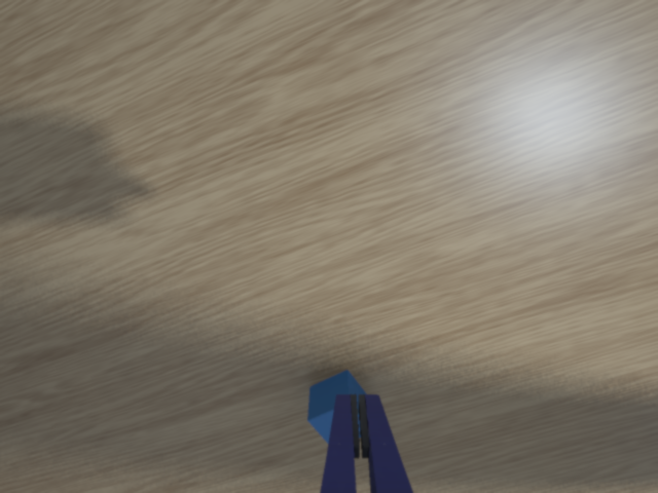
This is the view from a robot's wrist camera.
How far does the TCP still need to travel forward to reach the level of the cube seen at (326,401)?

12.7 centimeters

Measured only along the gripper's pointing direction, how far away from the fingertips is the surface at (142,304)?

15.1 centimeters

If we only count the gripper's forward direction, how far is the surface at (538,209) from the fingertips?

14.8 centimeters

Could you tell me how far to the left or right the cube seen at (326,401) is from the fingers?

Left by 1.1 centimeters

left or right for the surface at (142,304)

Left

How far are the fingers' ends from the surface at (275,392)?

21.7 centimeters

